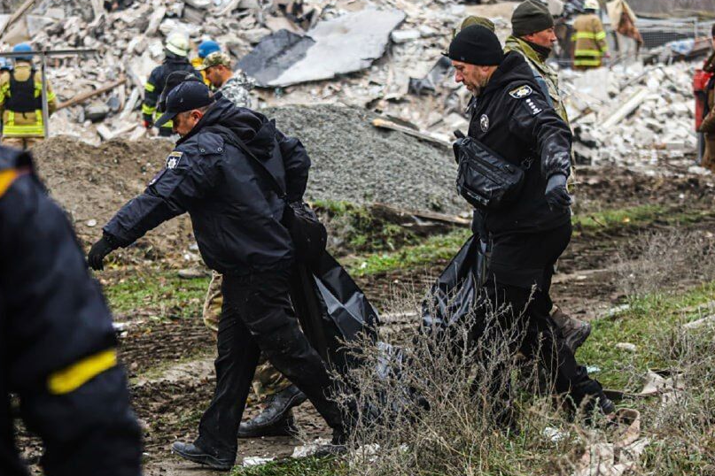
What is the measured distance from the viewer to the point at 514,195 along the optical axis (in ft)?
17.5

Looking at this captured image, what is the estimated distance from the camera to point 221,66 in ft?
28.6

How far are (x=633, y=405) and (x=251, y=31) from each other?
16.7 m

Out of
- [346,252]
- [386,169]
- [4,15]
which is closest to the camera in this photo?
[346,252]

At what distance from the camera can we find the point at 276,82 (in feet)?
62.7

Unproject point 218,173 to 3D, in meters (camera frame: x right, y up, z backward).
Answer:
(-0.66, 0.30, -5.28)

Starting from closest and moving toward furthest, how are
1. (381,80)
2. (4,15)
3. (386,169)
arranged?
(386,169)
(381,80)
(4,15)

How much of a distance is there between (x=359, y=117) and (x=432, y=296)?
1198 centimetres

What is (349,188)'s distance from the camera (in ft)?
48.0

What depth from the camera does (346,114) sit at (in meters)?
17.2

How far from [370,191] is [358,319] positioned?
349 inches

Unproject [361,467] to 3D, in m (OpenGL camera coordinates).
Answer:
(0.02, -0.94, -4.61)

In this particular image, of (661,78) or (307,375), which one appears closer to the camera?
(307,375)

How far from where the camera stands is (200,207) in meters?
5.35

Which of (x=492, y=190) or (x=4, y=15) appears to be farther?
(x=4, y=15)

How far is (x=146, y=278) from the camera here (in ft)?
37.2

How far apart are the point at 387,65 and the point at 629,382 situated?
15088mm

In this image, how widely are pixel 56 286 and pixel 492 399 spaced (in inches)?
136

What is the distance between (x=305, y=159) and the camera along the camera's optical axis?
19.3ft

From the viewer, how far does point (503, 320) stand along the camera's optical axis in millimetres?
5436

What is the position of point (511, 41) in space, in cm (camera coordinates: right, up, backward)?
(82, 106, -610)

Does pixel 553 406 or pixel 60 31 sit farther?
pixel 60 31

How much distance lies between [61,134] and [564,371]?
1373cm
